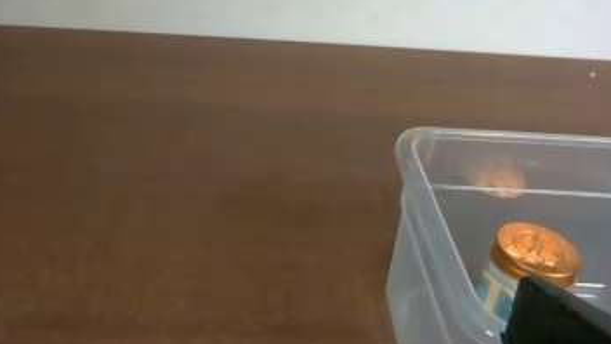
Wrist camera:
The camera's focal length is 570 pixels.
[request] Along the gripper's axis, how far is the small jar located at (530, 251) ahead of the jaws?
[reply] Around 15.4 cm.
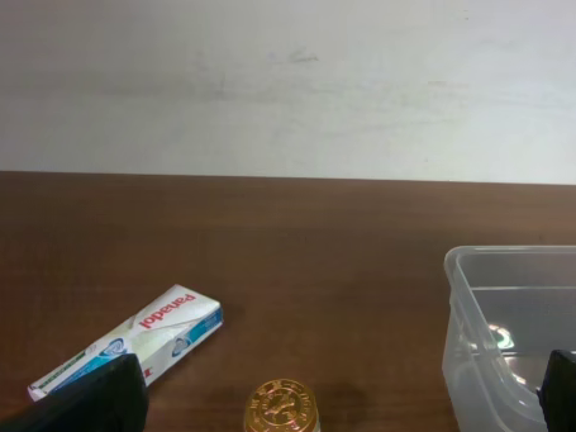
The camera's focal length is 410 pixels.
[request] Along the gripper's axis, how far is the toothpaste box located at (176, 322) ahead of the jaws?
[reply] Around 17.7 cm.
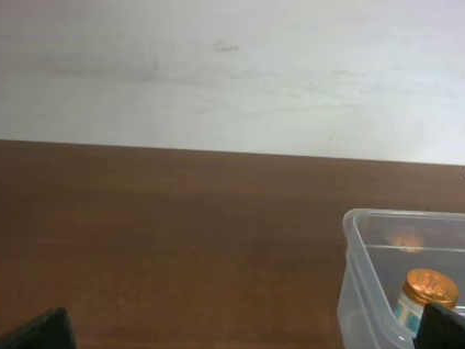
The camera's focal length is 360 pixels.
[request] Along the gripper's axis, how far is the small jar located at (429, 286) ahead of the jaws?
[reply] Around 15.5 cm.
